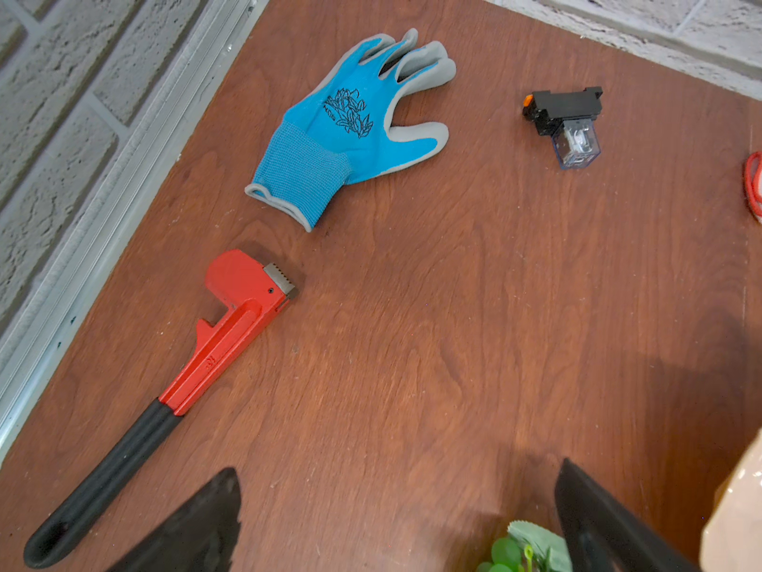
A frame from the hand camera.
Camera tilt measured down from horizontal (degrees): 73
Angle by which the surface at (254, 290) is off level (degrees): 2
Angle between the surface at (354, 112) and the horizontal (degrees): 12
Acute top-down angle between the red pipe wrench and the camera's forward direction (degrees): 37
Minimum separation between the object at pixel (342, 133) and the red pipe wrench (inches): 1.5
